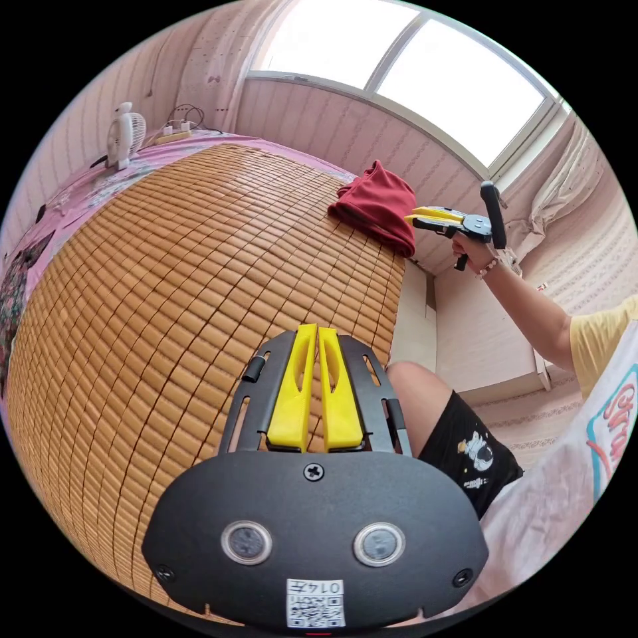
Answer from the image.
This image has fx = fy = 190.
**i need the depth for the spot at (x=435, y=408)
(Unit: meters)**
Depth: 0.281 m.

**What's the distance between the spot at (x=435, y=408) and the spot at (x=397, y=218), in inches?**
Roughly 18.8 in in a straight line.

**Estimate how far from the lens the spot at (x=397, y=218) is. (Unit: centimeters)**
Somewhere near 44.8 cm.

